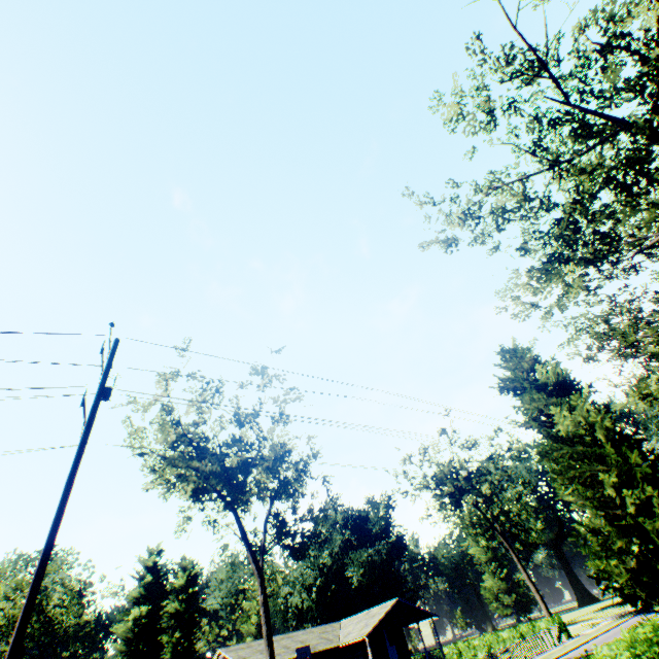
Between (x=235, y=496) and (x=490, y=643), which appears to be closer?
(x=235, y=496)

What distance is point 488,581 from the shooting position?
260 ft

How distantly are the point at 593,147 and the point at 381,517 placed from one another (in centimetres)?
5969

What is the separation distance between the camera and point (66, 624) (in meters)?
62.6

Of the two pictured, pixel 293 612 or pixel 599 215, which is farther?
pixel 293 612

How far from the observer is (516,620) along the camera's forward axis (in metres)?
74.3

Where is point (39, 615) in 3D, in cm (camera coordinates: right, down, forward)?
(-5355, 5279, 6088)

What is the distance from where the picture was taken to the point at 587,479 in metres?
17.0

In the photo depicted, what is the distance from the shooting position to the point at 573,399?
17969 millimetres

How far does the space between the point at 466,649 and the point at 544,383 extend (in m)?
37.7

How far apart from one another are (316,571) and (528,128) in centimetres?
6108

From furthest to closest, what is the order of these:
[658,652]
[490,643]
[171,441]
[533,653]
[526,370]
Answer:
[490,643] > [533,653] > [171,441] > [526,370] > [658,652]

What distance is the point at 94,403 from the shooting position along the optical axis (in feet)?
29.2

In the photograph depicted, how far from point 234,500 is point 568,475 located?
844 inches

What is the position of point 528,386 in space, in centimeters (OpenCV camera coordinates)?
(1234, 354, 2041)

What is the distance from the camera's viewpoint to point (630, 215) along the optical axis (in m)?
18.2

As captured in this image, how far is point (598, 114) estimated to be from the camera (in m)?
13.4

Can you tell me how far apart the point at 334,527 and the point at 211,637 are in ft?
142

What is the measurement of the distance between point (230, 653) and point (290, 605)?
25.6m

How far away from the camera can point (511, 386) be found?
22.4 meters

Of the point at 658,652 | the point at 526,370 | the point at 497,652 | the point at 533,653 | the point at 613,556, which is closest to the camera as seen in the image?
the point at 658,652

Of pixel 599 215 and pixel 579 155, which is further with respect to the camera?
pixel 599 215

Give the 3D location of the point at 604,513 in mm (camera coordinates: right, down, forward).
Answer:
(13427, 8960, 16062)
